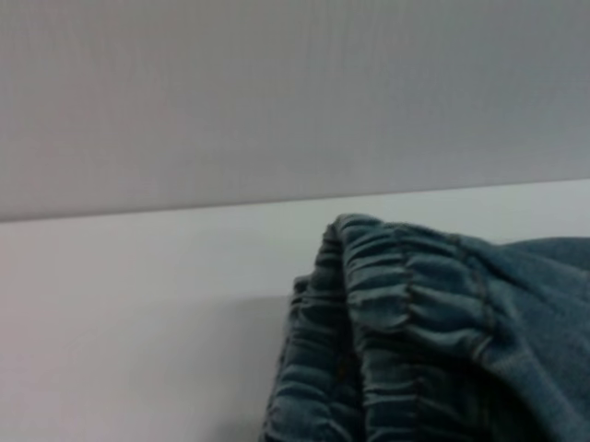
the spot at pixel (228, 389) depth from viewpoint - 22.8 cm
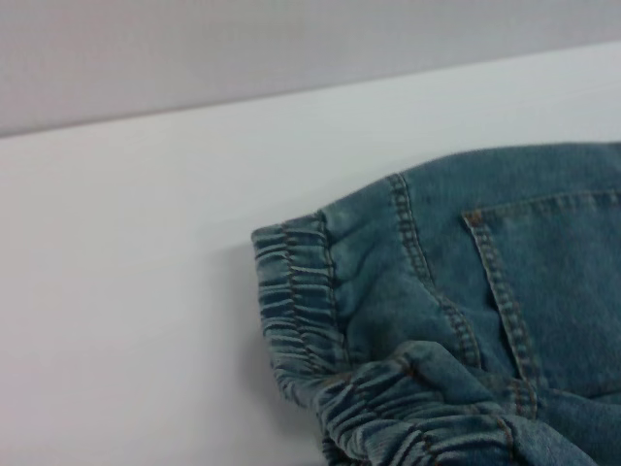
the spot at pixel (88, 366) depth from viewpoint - 31.7 cm
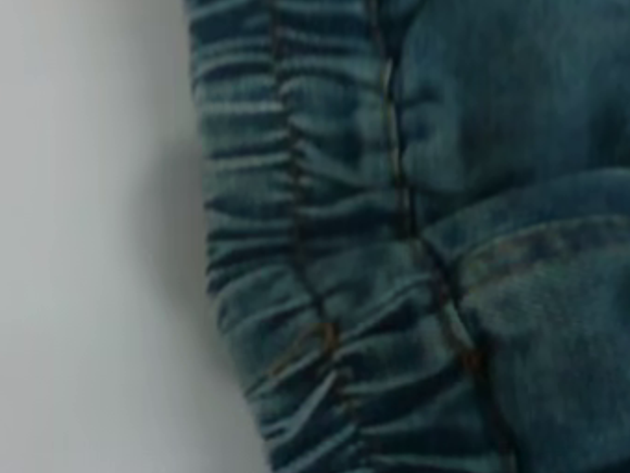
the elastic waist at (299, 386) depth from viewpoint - 22.8 cm
